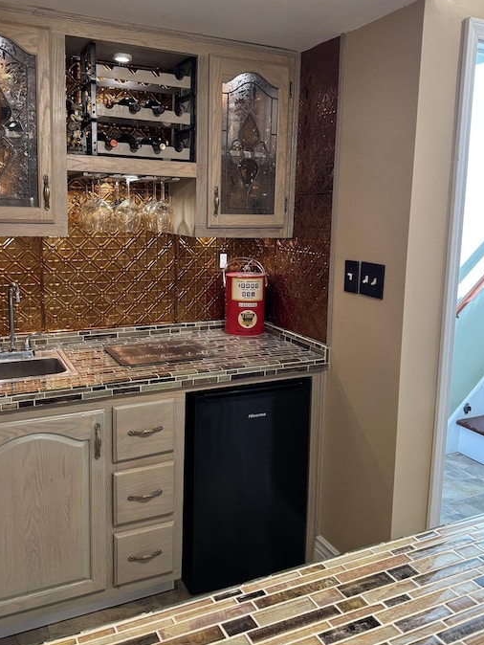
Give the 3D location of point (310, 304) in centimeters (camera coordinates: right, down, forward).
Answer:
(32, -9, 280)

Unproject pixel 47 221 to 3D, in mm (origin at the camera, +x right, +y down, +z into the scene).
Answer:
(-793, -411, 2362)

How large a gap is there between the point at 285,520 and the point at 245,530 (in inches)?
8.3

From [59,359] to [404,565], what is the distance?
1781 mm

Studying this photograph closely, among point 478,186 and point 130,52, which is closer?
point 130,52

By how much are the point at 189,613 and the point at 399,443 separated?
1485 millimetres

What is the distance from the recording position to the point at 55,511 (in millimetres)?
2236

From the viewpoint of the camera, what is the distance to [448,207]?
2.21 meters

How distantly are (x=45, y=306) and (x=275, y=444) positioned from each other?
121 cm

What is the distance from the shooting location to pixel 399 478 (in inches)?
92.0

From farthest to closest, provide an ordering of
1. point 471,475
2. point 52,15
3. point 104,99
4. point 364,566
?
point 471,475 > point 104,99 > point 52,15 > point 364,566

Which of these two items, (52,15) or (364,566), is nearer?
(364,566)

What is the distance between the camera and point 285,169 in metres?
2.80

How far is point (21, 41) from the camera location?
218 centimetres

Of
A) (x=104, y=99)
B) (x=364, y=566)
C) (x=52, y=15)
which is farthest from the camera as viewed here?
(x=104, y=99)

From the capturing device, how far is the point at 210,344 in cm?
284

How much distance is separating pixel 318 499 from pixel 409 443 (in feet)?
2.11

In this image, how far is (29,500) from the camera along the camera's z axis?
2.18 metres

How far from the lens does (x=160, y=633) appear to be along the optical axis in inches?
37.3

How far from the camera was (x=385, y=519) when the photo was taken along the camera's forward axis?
2394 mm

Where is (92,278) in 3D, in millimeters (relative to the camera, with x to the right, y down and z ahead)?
(-716, -213, 2788)

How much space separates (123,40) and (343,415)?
72.2 inches

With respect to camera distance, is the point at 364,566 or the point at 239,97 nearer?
the point at 364,566
